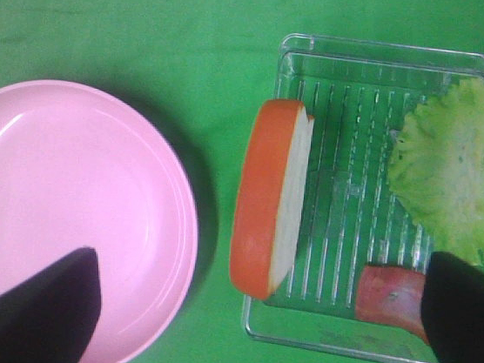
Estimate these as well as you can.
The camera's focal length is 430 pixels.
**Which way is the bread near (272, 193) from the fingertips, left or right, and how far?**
right by 5 millimetres

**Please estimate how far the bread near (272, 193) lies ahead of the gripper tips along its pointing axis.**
76 millimetres

